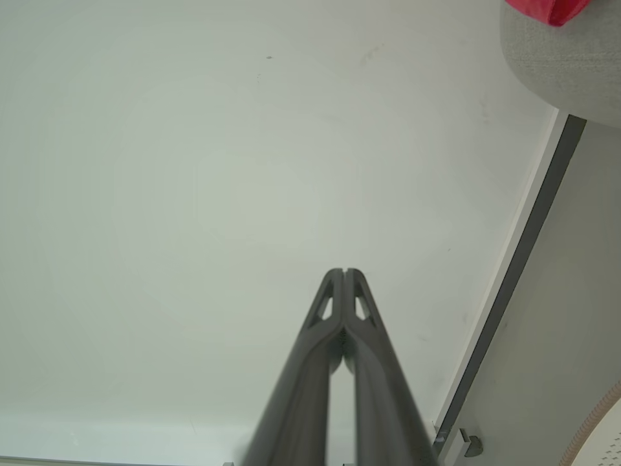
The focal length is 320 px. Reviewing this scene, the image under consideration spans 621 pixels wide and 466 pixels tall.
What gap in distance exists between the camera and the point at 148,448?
1072 mm

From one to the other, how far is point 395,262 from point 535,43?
509mm

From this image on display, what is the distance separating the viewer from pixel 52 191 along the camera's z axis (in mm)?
667

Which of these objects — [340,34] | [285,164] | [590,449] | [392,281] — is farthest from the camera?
[392,281]

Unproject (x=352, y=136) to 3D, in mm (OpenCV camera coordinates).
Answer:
(78, -178, 592)

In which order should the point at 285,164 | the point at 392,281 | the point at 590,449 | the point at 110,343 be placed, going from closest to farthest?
the point at 590,449 < the point at 285,164 < the point at 392,281 < the point at 110,343

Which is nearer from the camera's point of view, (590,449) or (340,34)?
(590,449)

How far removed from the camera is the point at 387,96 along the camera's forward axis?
22.00 inches

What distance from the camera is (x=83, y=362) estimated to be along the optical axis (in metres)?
0.883

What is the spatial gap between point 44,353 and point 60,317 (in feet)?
0.516

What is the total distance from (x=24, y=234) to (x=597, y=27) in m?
0.953

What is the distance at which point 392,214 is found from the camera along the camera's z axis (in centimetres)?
65.5

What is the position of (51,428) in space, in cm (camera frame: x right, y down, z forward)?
(-83.8, 62.9, 102.9)

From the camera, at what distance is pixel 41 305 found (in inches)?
31.45

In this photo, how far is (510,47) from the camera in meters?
0.298

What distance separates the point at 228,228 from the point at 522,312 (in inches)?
27.82

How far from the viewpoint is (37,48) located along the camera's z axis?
0.556 metres

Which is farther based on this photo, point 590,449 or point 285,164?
point 285,164

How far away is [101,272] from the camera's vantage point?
2.461 feet

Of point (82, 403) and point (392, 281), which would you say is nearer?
point (392, 281)

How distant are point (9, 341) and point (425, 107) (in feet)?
3.774

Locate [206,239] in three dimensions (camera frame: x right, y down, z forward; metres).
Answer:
(-0.221, 0.016, 0.703)

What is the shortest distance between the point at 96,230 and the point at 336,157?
0.518 meters
